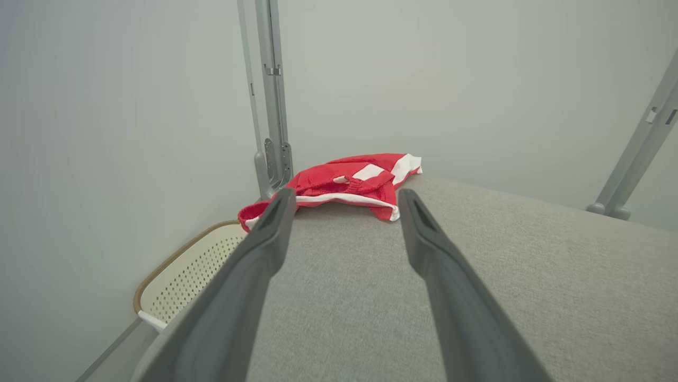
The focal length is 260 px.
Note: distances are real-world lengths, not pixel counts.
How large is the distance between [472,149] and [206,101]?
672 millimetres

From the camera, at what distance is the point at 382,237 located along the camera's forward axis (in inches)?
12.72

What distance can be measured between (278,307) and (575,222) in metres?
0.425

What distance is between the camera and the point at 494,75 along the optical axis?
1.954 feet

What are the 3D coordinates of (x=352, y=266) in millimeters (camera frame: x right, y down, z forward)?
(15, 83, 285)

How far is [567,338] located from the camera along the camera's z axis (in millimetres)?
218

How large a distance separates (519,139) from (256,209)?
653 mm

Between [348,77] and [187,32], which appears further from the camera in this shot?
[348,77]

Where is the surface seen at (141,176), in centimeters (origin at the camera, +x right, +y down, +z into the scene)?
(-34.7, -2.6, 44.4)

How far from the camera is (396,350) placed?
0.214 meters

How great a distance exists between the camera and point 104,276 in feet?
1.339

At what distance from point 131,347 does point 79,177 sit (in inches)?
12.38

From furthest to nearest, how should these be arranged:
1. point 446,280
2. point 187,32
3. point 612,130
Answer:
point 612,130 > point 187,32 > point 446,280

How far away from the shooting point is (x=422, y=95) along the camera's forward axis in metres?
0.675

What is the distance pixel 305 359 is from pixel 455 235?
22.5cm

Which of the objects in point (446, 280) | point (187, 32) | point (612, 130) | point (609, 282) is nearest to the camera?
point (446, 280)

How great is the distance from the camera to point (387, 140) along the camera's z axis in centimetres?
76.7

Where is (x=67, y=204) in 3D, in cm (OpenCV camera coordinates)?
(-38.2, 2.0, 34.4)

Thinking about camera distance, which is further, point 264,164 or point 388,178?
point 264,164

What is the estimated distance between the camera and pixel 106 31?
1.149 ft

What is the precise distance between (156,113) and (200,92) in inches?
4.53

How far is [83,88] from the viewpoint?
1.110 ft

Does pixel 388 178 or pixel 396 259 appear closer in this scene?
pixel 396 259
